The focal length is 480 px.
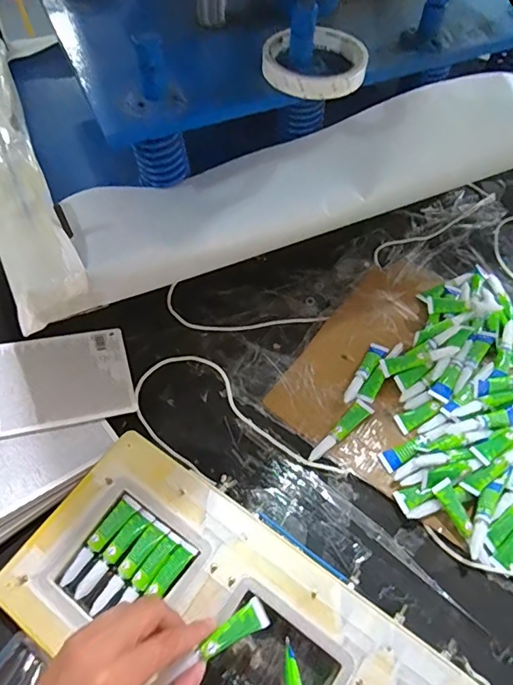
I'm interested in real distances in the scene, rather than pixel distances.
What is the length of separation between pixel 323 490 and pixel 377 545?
0.067 metres

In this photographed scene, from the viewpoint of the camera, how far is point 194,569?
39.1cm

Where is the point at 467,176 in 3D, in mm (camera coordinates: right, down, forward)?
(228, -180, 519)

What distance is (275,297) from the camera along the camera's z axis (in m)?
0.578

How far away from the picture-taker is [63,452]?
0.448 metres

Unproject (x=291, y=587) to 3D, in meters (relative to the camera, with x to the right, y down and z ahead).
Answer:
(0.028, 0.197, 0.387)

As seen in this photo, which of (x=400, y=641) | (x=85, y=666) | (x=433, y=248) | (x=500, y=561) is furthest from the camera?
(x=433, y=248)

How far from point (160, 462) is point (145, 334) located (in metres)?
0.173

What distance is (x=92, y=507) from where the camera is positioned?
412 millimetres

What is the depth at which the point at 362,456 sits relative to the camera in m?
0.474

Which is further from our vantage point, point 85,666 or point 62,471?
point 62,471

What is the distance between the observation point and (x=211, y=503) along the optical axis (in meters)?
0.416

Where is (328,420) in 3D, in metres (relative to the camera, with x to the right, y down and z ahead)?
(0.074, 0.080, 0.492)

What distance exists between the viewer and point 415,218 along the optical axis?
652 millimetres

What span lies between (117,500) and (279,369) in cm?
21.2

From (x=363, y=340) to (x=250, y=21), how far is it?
340 millimetres

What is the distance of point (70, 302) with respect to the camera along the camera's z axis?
0.406 m

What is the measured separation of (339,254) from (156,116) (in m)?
0.301

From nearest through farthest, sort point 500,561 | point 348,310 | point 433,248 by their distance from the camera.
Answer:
point 500,561
point 348,310
point 433,248

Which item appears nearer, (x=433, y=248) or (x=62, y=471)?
(x=62, y=471)

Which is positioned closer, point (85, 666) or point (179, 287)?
point (85, 666)

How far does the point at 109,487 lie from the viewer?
0.422m

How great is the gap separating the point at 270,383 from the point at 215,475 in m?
0.114
